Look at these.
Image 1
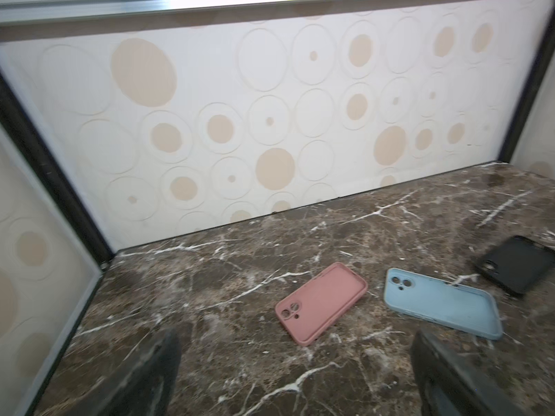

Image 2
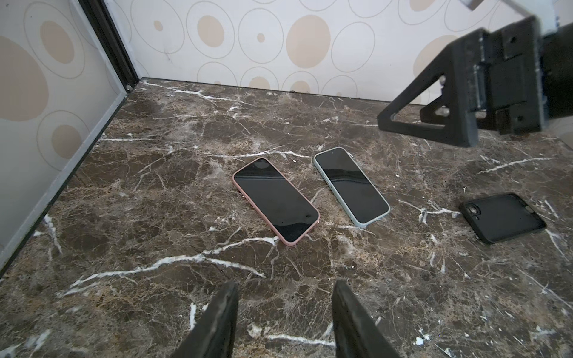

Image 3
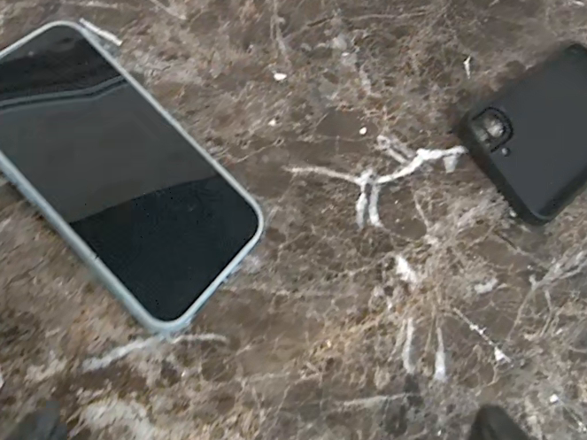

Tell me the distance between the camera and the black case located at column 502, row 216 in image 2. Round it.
Approx. 37 centimetres
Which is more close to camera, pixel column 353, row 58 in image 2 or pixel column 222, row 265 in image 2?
Pixel column 222, row 265 in image 2
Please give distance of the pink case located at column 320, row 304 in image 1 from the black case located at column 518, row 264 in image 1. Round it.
Approx. 35 centimetres
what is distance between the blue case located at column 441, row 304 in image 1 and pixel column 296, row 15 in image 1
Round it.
Approx. 55 centimetres
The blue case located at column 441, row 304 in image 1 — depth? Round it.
Approx. 34 centimetres
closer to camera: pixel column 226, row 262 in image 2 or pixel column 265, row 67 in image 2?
Pixel column 226, row 262 in image 2
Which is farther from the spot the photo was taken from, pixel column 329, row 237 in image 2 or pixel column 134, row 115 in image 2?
Pixel column 134, row 115 in image 2
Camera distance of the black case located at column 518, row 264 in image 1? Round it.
Approx. 37 centimetres
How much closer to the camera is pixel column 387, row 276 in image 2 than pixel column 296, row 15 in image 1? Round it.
17 centimetres
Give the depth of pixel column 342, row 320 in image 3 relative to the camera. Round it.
Approx. 30 centimetres
